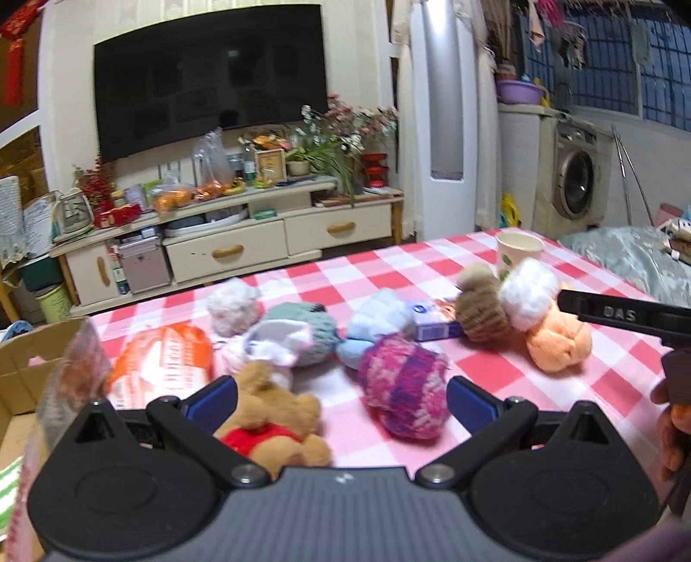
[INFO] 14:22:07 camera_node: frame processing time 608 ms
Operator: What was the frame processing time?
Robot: 608 ms
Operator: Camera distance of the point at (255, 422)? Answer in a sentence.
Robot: The depth is 7.0 in.
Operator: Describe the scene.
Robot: A black gripper reaches over a table with a pink-and-white checked cloth, holding a teddy bear, soft bundles and a few packages. Behind it are a wall-mounted TV and a long, cluttered cabinet. A front-loading washing machine stands at the right.
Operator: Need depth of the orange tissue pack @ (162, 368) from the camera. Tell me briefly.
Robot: Around 8.3 in.
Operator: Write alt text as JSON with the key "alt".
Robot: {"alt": "A robot gripper over a table with a checked cloth, a teddy bear and soft bundles, in a home with a wall-mounted TV."}
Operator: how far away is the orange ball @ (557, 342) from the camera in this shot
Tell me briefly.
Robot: Depth: 9.8 in.
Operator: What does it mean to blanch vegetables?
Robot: Boil briefly, then cool in ice water.
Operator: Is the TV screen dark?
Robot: Yes, it's dark.
